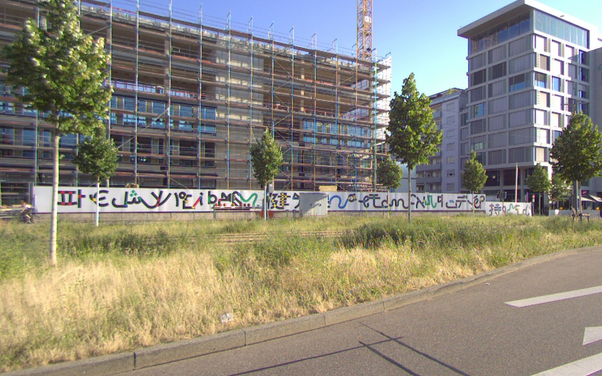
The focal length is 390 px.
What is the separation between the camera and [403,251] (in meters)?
8.89

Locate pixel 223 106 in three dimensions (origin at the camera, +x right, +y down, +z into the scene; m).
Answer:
(-8.88, -9.09, 46.37)

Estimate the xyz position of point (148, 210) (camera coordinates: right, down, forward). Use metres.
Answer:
(-13.55, 1.96, 36.29)

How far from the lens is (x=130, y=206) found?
35.6 meters

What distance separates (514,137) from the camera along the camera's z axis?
219 feet

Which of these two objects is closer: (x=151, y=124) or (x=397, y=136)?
(x=397, y=136)

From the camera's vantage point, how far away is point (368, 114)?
54.4 meters

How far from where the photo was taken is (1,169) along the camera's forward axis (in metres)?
37.5

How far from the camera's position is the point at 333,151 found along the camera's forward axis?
5233 centimetres

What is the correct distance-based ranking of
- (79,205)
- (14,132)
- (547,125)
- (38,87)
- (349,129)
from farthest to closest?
(547,125), (349,129), (14,132), (79,205), (38,87)

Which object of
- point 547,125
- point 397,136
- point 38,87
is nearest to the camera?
point 38,87

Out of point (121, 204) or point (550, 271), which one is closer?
point (550, 271)

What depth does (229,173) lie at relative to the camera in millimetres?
46493

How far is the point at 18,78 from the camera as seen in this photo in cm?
838

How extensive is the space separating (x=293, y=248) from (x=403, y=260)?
7.24 feet

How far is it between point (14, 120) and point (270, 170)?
25.9 m

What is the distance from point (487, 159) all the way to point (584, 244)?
217 ft

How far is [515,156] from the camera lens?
217 ft

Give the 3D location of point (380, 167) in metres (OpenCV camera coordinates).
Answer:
(6.34, -1.58, 30.79)

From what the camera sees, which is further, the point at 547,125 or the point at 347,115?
the point at 547,125

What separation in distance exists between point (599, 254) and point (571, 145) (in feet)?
28.6

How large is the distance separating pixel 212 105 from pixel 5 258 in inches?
1641

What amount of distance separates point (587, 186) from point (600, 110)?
1412 cm
